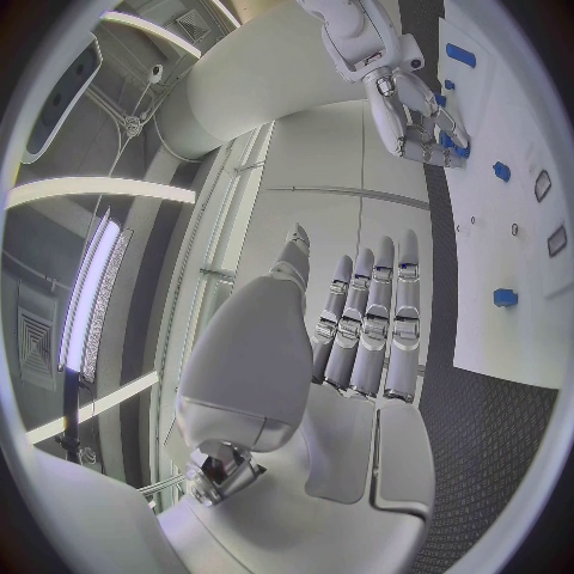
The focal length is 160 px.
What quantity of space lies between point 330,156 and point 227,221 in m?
1.348

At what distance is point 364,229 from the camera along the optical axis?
3.015 feet

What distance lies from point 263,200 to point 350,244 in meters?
0.793

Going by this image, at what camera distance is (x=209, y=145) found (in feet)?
4.786

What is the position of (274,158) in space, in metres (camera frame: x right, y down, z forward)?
(-0.145, -0.988, 1.327)

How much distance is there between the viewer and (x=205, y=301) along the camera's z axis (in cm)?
177.4

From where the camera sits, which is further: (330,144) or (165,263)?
(165,263)

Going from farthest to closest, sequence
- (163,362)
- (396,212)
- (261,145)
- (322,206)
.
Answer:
(261,145) → (163,362) → (322,206) → (396,212)

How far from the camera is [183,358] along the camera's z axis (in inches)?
64.95

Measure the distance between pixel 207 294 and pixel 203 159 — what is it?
1552 mm

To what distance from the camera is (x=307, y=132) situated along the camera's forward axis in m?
1.224

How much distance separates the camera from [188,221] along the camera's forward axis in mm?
1558

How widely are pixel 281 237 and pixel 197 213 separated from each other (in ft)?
4.036

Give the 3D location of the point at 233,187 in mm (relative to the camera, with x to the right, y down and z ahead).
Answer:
(-764, -1122, 1963)

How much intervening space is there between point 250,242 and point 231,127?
1046 millimetres

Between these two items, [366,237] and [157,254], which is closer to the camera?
[366,237]

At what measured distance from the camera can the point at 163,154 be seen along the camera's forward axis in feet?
4.769

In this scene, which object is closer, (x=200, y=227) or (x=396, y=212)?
(x=396, y=212)

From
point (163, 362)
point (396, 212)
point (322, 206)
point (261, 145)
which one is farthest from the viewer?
point (261, 145)

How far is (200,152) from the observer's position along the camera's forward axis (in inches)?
60.73

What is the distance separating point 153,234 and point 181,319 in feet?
3.139

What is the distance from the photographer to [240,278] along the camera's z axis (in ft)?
4.085

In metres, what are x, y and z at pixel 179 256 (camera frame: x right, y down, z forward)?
(-1.222, -0.299, 1.547)
